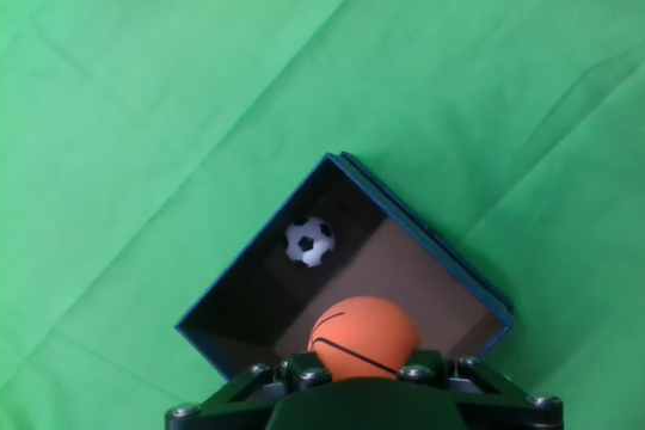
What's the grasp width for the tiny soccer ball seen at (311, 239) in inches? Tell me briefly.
1.2 inches
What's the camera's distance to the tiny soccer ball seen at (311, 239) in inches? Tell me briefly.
Estimated at 14.2 inches.
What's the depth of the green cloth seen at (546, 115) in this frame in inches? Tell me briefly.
Close to 14.5 inches.
